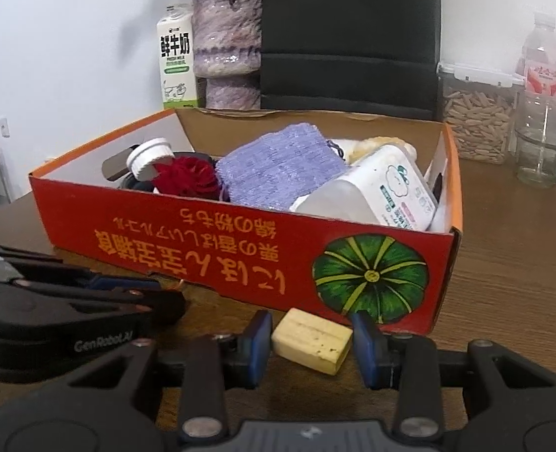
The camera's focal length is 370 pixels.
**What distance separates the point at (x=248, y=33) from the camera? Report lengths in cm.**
I'd say 51.6 centimetres.

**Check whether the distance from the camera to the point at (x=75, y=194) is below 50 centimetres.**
Yes.

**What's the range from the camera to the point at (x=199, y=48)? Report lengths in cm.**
I'd estimate 53.6 centimetres.

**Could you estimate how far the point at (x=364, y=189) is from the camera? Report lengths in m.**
The camera is 0.201 metres from the point at (x=364, y=189).

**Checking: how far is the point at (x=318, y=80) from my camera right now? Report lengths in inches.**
Depth: 19.4 inches.

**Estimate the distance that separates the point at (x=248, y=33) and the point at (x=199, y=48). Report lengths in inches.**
About 3.3 inches, straight-line.

